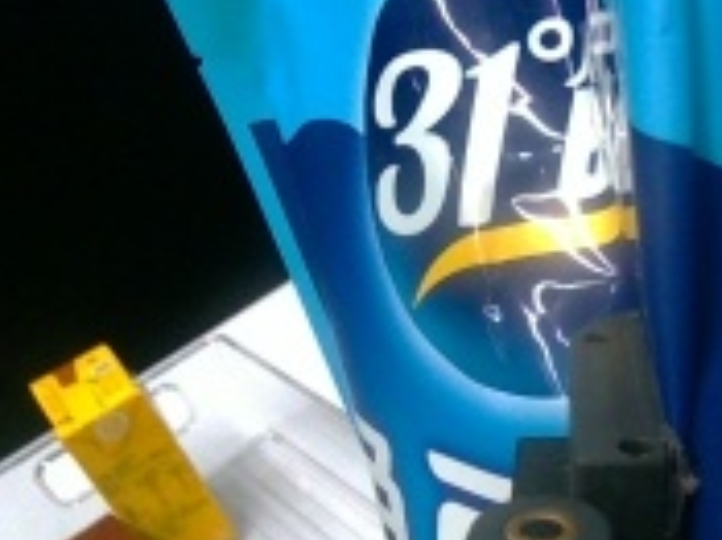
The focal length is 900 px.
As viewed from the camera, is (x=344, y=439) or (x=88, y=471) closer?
(x=88, y=471)

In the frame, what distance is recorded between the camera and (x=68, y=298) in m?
1.37

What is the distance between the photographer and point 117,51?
4.219ft

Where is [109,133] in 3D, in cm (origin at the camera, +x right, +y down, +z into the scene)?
(-32.1, -17.7, 131.6)

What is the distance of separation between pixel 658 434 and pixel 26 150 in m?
1.29

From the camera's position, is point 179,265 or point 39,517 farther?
point 179,265

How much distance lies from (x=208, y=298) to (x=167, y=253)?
3.80 inches

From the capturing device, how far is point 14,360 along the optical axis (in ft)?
4.46

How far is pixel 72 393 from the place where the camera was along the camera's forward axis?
466 mm

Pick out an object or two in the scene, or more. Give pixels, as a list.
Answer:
- blue snack bag (620,121)

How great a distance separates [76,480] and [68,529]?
1.79 inches

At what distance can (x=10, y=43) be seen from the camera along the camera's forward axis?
123.5cm

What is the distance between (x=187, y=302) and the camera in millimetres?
1445

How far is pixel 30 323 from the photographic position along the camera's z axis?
135.3cm

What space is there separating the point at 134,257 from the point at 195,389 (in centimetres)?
77.1

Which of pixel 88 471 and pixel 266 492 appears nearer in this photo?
pixel 88 471

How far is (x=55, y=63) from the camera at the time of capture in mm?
1264

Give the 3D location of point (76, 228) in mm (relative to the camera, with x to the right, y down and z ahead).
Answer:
(-373, -52, 1342)
